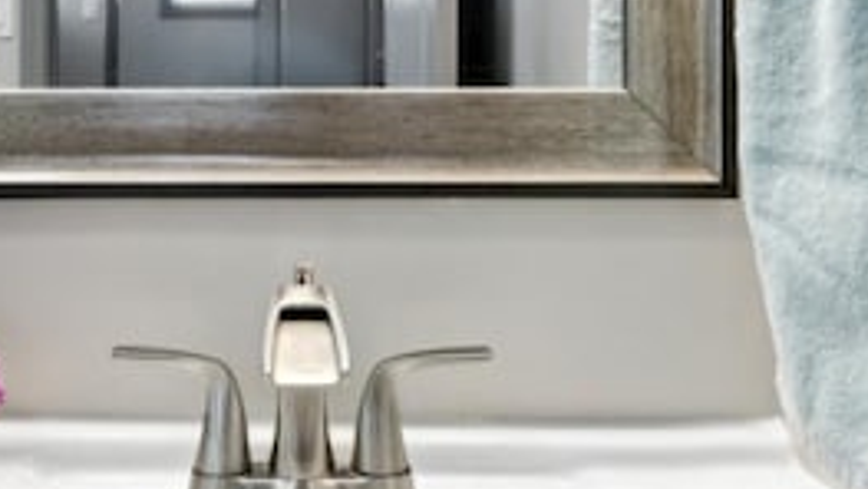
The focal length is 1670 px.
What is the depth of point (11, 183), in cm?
118.1
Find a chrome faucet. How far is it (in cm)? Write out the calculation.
Position in the image: (301, 417)
Opposite edges: (199, 434), (490, 358)
Size in the image = √((490 − 199)² + (434 − 358)²) = 301 px
Actual size ≈ 19.4 cm
Depth = focal length × actual size ÷ size in the image = 1670 × 19.4 ÷ 301 = 107.6 cm
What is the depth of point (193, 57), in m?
1.205
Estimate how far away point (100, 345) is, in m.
1.189
